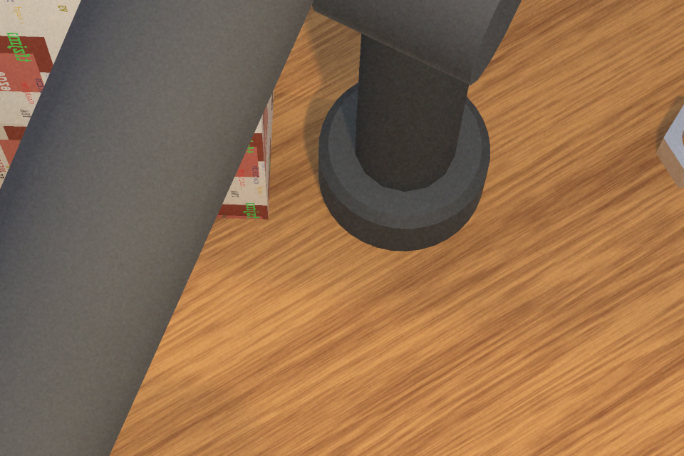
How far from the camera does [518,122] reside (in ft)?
2.40

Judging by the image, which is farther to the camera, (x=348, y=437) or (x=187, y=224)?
(x=348, y=437)

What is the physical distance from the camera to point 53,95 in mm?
319

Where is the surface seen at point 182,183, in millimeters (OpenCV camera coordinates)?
(-30, -9, 316)

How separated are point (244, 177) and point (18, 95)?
107 mm

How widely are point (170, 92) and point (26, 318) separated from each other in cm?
5.1

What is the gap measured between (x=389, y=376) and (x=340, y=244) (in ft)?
0.20

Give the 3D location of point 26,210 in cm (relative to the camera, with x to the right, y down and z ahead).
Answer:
(-6.0, -0.3, 31.7)

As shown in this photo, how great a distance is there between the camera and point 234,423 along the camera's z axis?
68.0cm

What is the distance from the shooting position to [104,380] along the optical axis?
1.061 ft

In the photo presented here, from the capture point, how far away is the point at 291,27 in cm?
32.0

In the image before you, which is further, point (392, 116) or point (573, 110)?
point (573, 110)

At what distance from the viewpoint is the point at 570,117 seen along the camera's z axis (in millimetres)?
731

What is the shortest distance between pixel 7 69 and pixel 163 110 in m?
0.28

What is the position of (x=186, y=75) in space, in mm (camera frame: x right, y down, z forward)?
(-29, -28, 310)

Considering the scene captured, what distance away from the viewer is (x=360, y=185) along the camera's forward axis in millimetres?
681

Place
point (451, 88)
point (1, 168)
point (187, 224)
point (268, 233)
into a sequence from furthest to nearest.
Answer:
point (268, 233) > point (1, 168) > point (451, 88) > point (187, 224)

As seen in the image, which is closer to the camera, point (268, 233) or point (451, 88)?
point (451, 88)

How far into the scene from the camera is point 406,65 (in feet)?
1.89

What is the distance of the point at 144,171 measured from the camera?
0.31 metres

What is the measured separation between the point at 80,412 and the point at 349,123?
38.0 centimetres

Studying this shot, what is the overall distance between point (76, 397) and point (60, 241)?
0.03 m

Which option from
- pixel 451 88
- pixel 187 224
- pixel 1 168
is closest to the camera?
pixel 187 224
